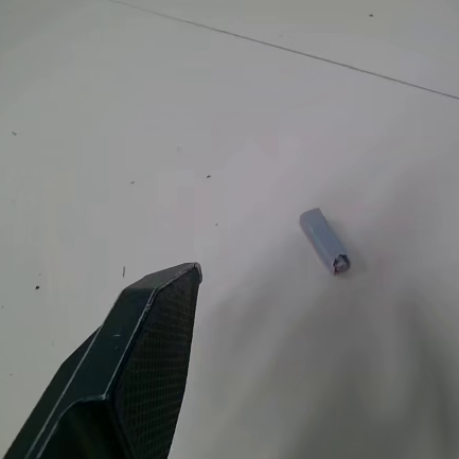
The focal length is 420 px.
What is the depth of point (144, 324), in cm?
6.8
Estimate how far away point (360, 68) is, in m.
0.246
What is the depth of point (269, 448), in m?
0.129
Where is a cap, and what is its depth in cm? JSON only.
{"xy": [323, 240], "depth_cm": 16.8}
